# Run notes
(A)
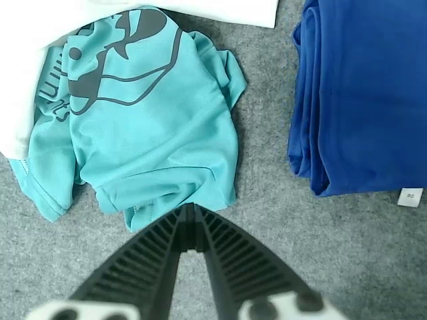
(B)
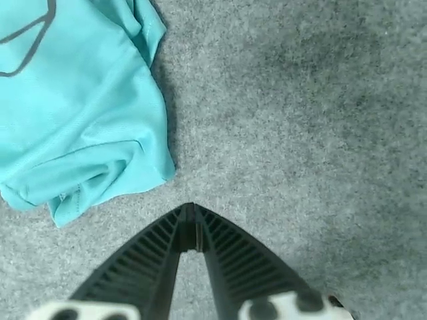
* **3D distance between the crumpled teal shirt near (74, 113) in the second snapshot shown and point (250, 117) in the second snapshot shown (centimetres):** 12
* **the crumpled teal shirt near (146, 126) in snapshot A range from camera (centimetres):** 24
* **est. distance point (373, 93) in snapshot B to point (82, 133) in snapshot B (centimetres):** 20
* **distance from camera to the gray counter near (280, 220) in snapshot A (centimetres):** 26
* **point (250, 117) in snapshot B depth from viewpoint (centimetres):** 22
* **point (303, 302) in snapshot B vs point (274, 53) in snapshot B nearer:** point (303, 302) in snapshot B
